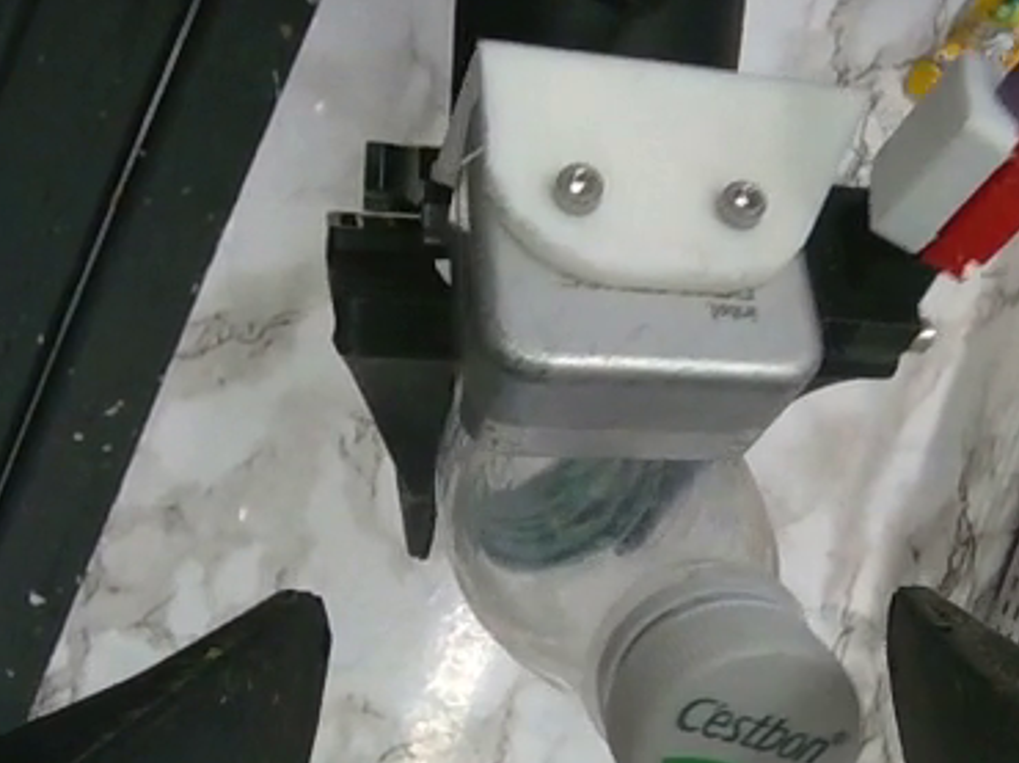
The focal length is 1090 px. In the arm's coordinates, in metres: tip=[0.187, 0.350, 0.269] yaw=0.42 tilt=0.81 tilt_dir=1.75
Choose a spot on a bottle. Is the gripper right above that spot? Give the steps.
Bottle: at (618, 577)
Going straight down, the gripper lands at: (602, 616)
Gap right in the picture ~ 0.004 m
Gap up in the picture ~ 0.004 m
Picture right, in the arm's axes = (cos(yaw), sin(yaw)) = (cos(0.42), sin(0.42)) = (0.913, 0.408)
Picture up, in the arm's axes = (-sin(yaw), cos(yaw)) = (-0.408, 0.913)
Move = gap right * picture right + gap up * picture up = 0.004 * (0.913, 0.408) + 0.004 * (-0.408, 0.913) = (0.002, 0.005) m
Goal = tip + move = (0.187, 0.350) + (0.002, 0.005) = (0.189, 0.355) m
Distance to move = sqrt(0.002**2 + 0.005**2) = 0.005 m
Lined up (within 0.02 m)? 0.005 < 0.02, so yes
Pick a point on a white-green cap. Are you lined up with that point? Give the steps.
White-green cap: at (728, 701)
Going straight down, the gripper lands at: (602, 616)
Gap right in the picture ~ 0.010 m
Gap up in the picture ~ -0.007 m
Picture right, in the arm's axes = (cos(yaw), sin(yaw)) = (cos(0.42), sin(0.42)) = (0.913, 0.408)
Picture up, in the arm's axes = (-sin(yaw), cos(yaw)) = (-0.408, 0.913)
Move = gap right * picture right + gap up * picture up = 0.010 * (0.913, 0.408) + (-0.007) * (-0.408, 0.913) = (0.012, -0.002) m
Goal = tip + move = (0.187, 0.350) + (0.012, -0.002) = (0.199, 0.348) m
Distance to move = sqrt(0.012**2 + (-0.002)**2) = 0.012 m
Lined up (within 0.02 m)? 0.012 < 0.02, so yes
